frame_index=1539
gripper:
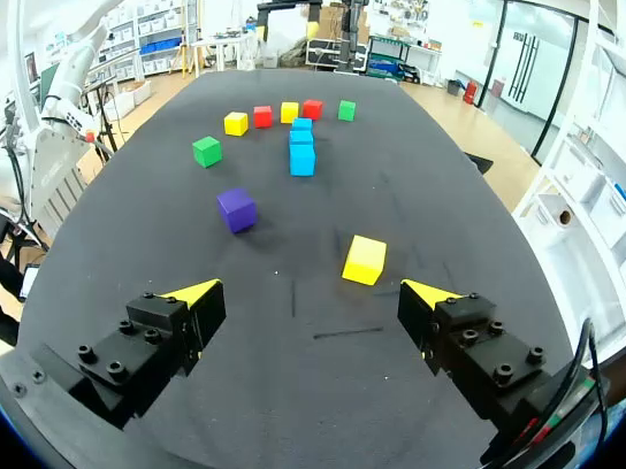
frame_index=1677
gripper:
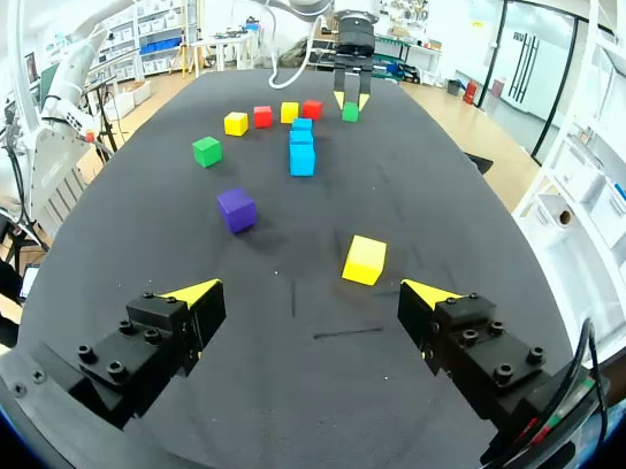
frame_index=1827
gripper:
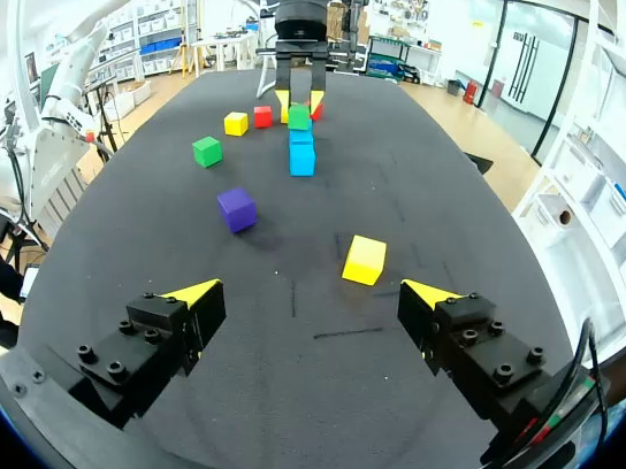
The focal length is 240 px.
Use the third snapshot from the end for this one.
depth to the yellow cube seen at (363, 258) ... 19.5 cm
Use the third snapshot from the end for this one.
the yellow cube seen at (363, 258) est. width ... 3.2 cm
